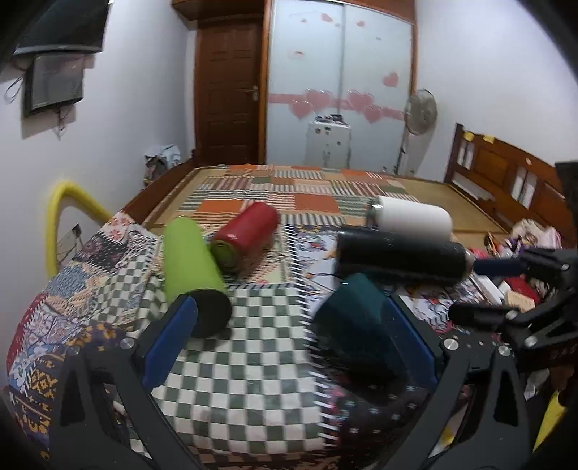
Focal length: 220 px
1. If you measured from the camera, would the patchwork cover at pixel x=296, y=192 or the spot at pixel x=263, y=94 be closer? Answer in JSON.
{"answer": "patchwork cover at pixel x=296, y=192"}
2. Relative to the camera, is the spot at pixel x=158, y=238 nearer than the spot at pixel x=359, y=144? Answer in JSON.
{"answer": true}
3. Depth-wise, the spot at pixel x=321, y=399 or the spot at pixel x=169, y=66: which comes first? Answer in JSON.
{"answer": "spot at pixel x=321, y=399"}
4. How much farther from the viewer is the spot at pixel x=363, y=157 than the spot at pixel x=218, y=407, in m? Answer in JSON.
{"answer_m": 2.00}
5. Estimate how far the patchwork cover at pixel x=296, y=192 lies from the spot at pixel x=169, y=66 in the physical scene. In m, please. Answer in JSON.
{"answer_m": 2.07}
